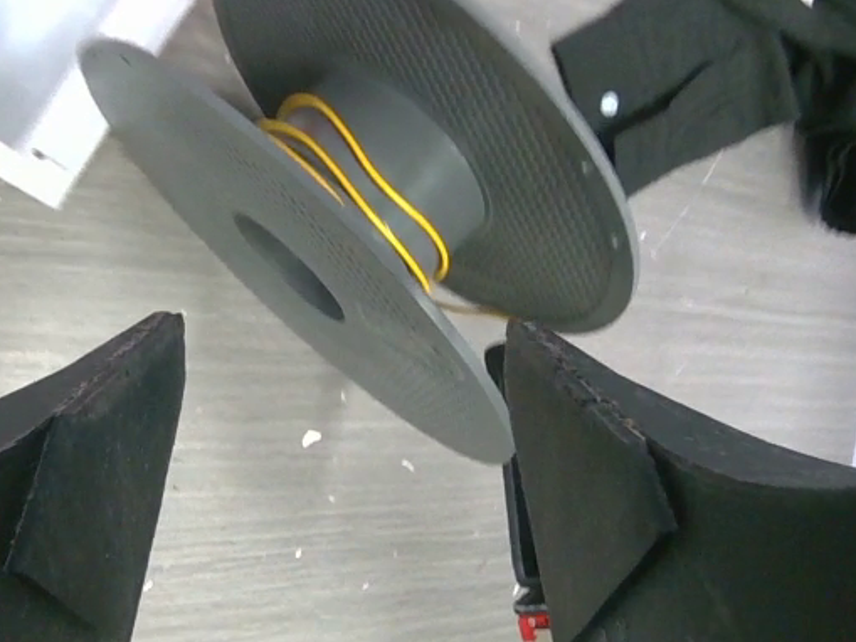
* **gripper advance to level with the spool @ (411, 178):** 8.3 centimetres
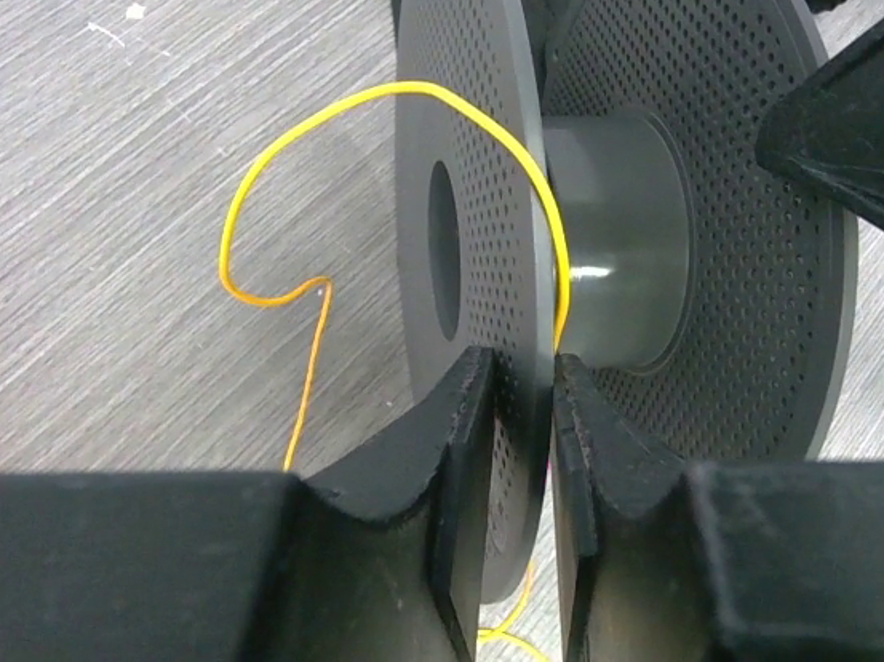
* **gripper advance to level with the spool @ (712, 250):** 3.2 centimetres
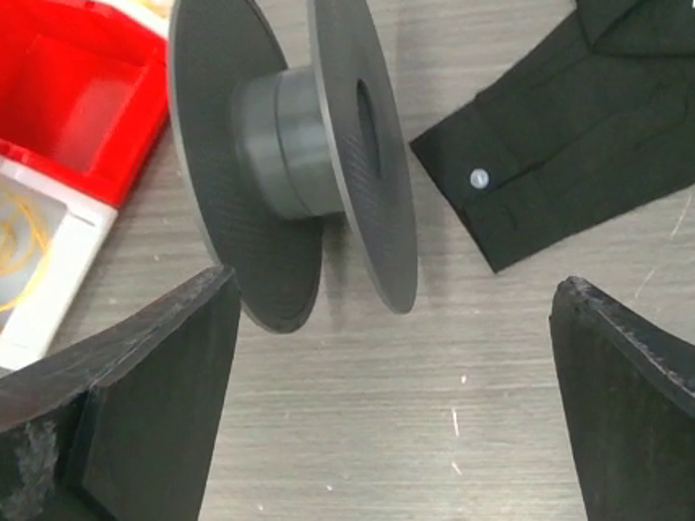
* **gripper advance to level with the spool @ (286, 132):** 15.5 centimetres
